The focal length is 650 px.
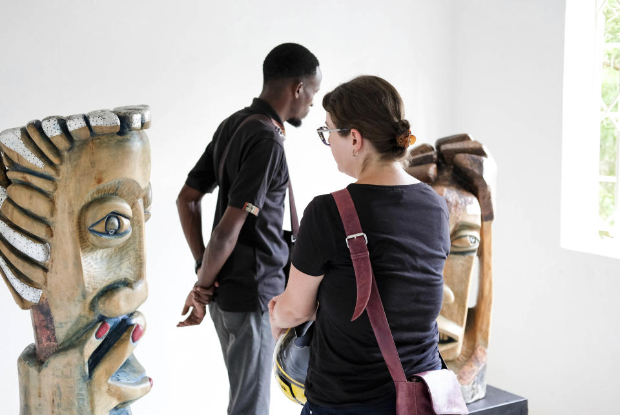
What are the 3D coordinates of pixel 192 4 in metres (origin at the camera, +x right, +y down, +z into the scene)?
(-0.66, -1.14, 3.63)

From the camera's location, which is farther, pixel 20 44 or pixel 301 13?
pixel 301 13

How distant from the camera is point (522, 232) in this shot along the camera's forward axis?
4125 mm

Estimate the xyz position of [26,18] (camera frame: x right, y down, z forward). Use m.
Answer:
(-1.38, -0.92, 3.15)

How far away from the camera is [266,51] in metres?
3.90

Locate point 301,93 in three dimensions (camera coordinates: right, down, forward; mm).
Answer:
(-35, -458, 2592)

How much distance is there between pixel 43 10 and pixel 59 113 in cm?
51

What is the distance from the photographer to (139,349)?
359 cm

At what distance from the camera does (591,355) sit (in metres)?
3.67

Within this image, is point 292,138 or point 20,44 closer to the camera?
point 20,44

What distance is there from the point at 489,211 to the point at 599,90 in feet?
5.52

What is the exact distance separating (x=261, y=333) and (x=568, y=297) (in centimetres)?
218

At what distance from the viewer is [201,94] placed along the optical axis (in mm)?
3732

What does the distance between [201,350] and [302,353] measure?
2.18 metres

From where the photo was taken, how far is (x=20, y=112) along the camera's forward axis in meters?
3.16

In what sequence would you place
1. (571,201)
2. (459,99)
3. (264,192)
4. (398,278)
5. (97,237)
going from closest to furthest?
(398,278)
(97,237)
(264,192)
(571,201)
(459,99)

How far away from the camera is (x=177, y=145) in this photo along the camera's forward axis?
367 cm

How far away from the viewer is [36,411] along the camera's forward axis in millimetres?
1844

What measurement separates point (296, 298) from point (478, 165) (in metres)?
1.28

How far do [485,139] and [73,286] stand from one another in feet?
10.7

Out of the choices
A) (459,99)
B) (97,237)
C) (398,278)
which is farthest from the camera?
(459,99)

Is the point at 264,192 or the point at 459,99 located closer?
the point at 264,192

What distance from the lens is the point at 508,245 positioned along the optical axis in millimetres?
4242
